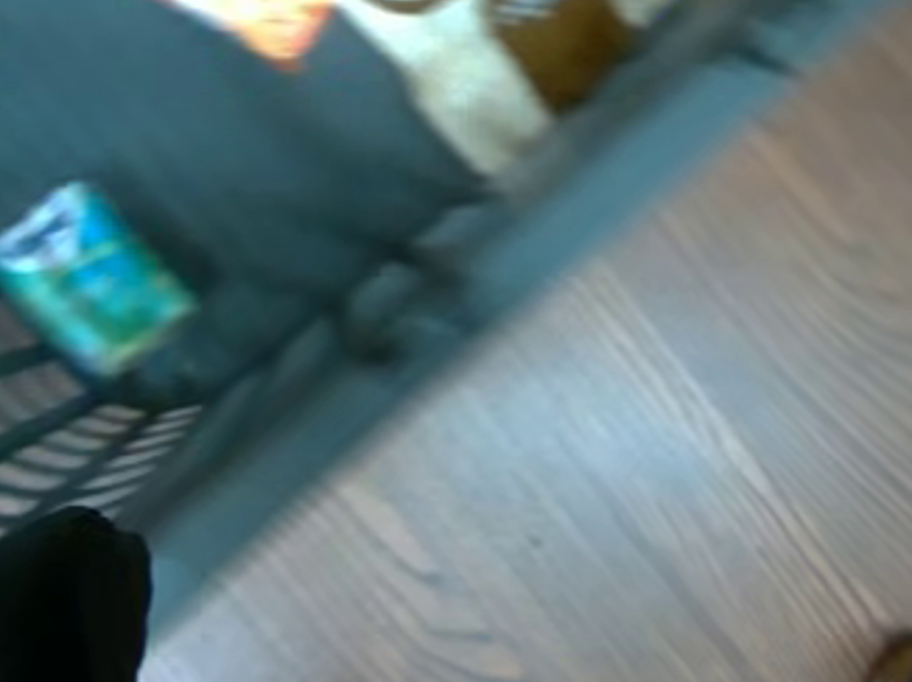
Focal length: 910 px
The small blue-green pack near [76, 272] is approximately 3in in width.
